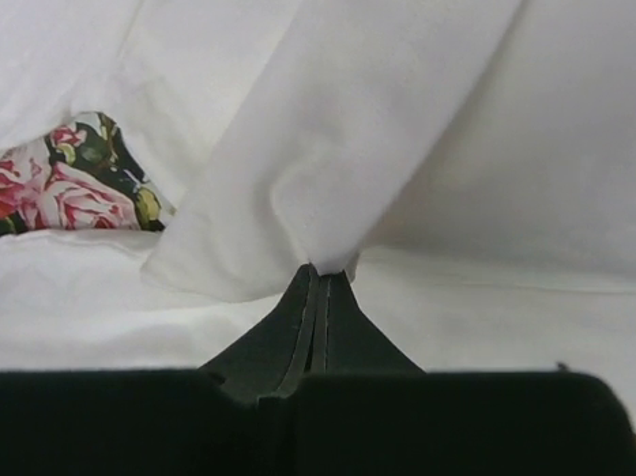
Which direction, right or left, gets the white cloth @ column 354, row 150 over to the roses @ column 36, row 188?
Left.
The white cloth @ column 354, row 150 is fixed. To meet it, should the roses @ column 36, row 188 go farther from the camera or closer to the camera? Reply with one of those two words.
Closer.
